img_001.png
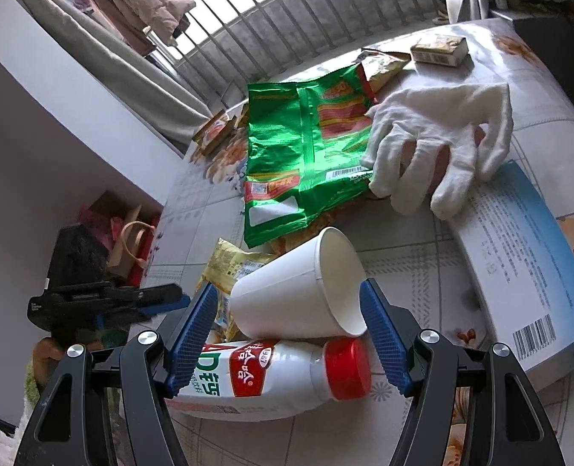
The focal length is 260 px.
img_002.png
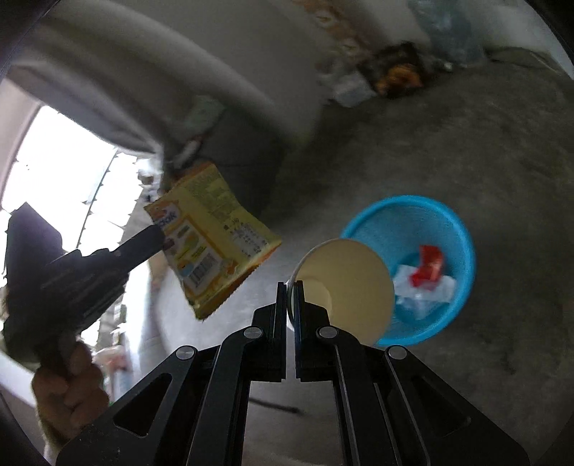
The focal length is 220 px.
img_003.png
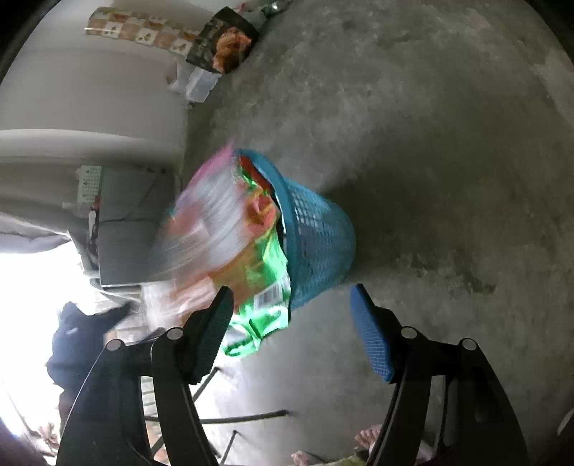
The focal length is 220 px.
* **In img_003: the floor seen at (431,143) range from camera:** 30.7 centimeters.
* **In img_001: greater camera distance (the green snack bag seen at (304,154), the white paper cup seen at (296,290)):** The green snack bag.
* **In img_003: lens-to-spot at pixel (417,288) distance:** 32.6 centimeters.
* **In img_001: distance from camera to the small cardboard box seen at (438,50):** 22.8 centimeters.
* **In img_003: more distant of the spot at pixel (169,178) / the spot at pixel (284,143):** The spot at pixel (169,178).
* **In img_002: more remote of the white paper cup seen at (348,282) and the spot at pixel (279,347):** The white paper cup seen at (348,282).
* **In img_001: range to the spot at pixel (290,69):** 169.6 centimeters.
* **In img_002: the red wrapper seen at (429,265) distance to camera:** 41.3 centimeters.
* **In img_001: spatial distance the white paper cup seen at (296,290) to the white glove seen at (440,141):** 13.8 centimeters.
